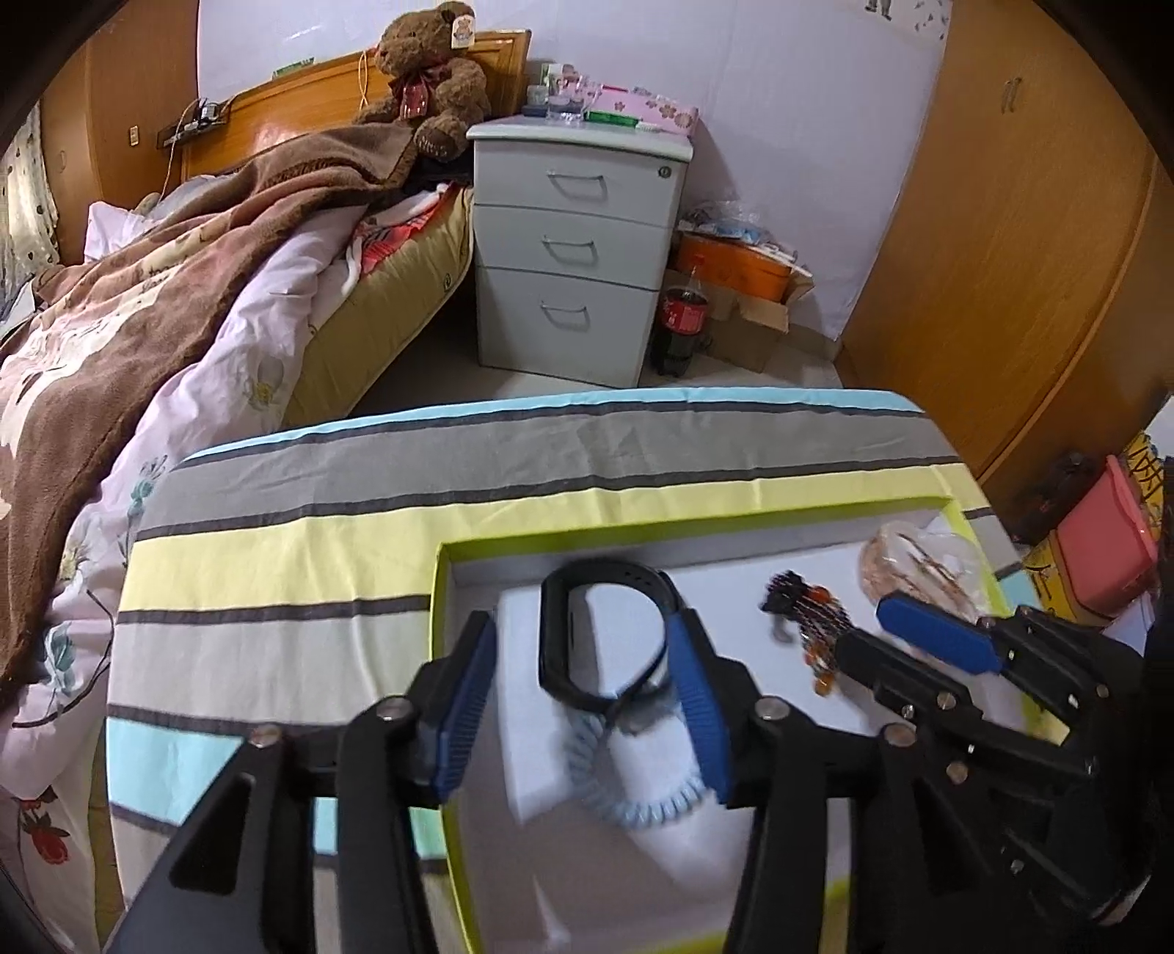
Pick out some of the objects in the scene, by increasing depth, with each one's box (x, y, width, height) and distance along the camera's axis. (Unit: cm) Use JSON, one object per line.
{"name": "white box with green rim", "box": [431, 496, 597, 458], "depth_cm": 11.6}
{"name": "light blue coiled bracelet", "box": [566, 711, 141, 119], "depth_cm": 14.4}
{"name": "brown beaded hair clip", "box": [760, 572, 92, 124], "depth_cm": 16.9}
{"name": "clear plastic bag", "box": [860, 521, 131, 101], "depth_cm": 17.0}
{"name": "gray drawer cabinet", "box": [469, 117, 223, 270], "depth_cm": 73.3}
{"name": "orange box", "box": [672, 234, 120, 68], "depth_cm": 94.0}
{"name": "cola bottle", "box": [649, 266, 60, 111], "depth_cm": 95.3}
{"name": "clear plastic bag", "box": [681, 200, 92, 45], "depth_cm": 96.7}

